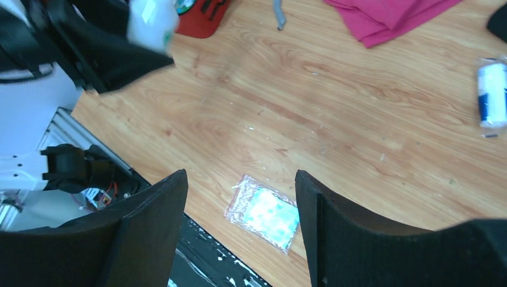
[INFO] sideways alignment to the white bottle located at 153,19: left: 9cm
[INFO] the white bottle located at 153,19 along-axis offset from the gripper tips: 17cm
